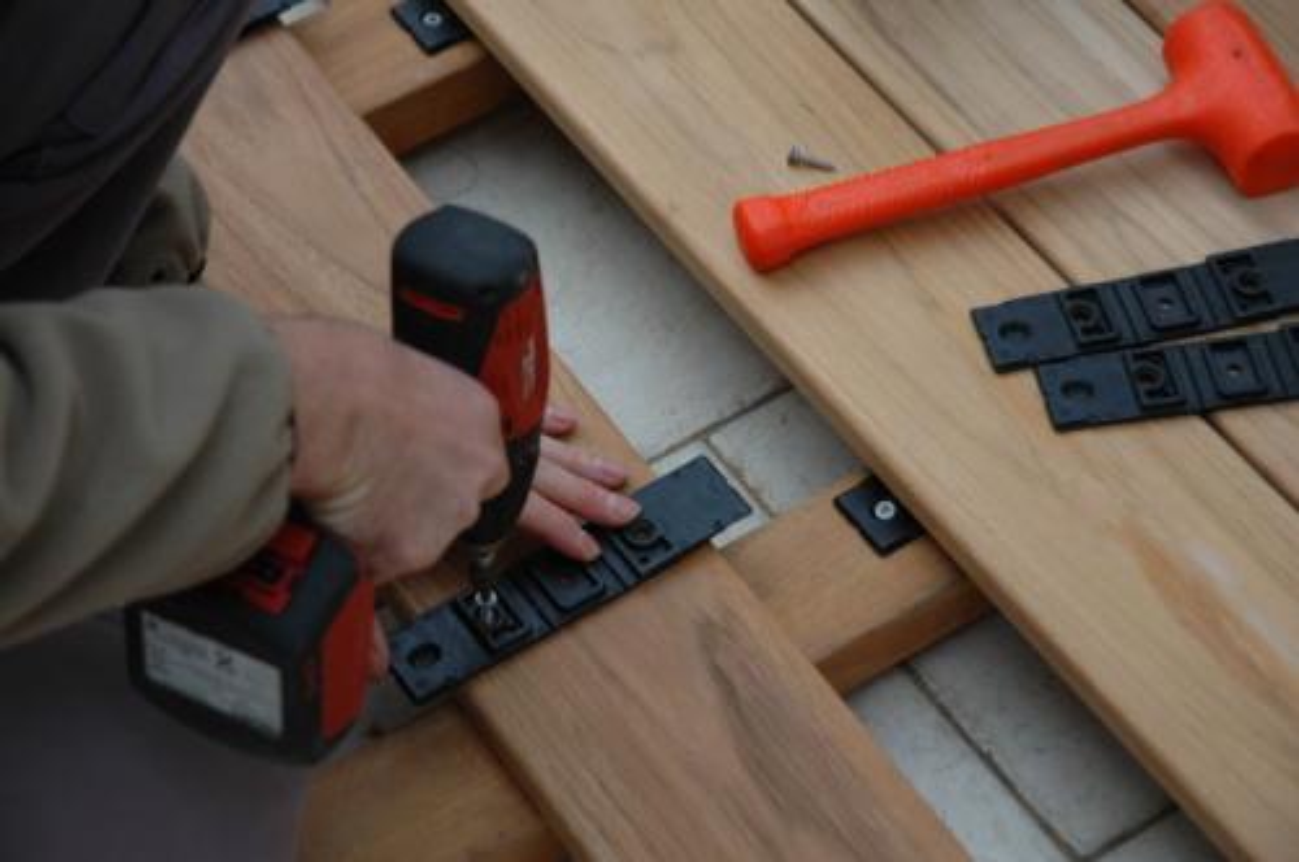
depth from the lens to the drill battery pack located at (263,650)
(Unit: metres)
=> Around 1.227 metres.
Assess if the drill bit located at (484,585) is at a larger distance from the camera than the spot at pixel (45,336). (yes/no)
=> Yes
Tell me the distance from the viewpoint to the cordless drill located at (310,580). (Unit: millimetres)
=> Roughly 1230 millimetres.
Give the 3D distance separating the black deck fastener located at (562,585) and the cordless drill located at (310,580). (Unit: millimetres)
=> ~312 millimetres
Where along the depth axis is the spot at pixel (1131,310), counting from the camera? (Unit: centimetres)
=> Somewhere near 159.4 centimetres.
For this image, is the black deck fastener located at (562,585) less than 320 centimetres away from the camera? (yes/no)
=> Yes
